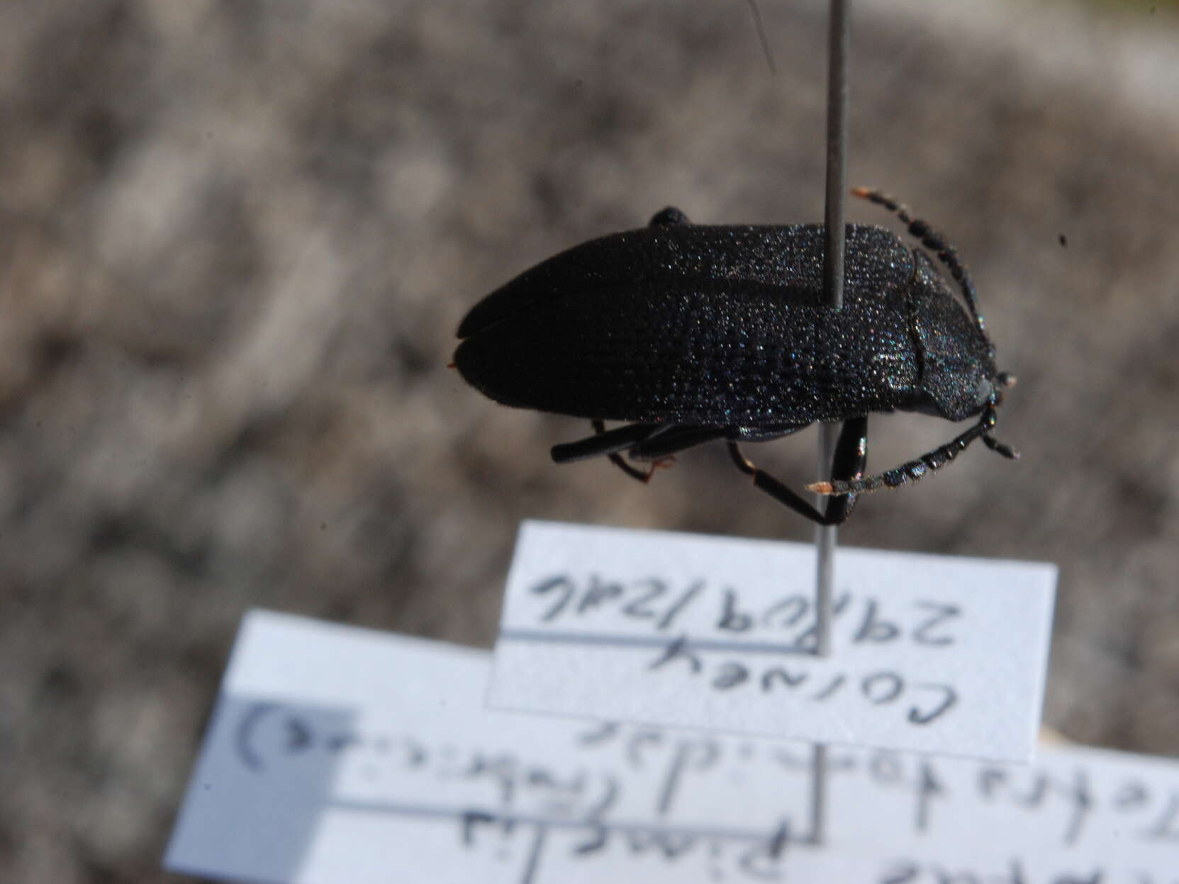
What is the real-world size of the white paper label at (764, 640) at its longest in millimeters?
15

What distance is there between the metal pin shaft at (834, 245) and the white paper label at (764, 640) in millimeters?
13

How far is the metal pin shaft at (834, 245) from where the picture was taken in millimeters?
51

